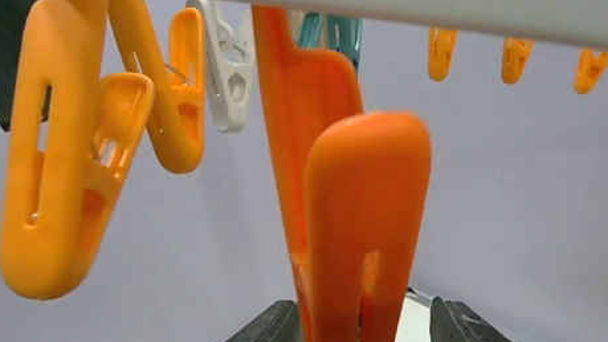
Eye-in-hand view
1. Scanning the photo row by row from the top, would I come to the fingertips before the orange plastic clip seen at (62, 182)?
no
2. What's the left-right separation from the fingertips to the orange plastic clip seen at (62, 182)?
5.7 centimetres left
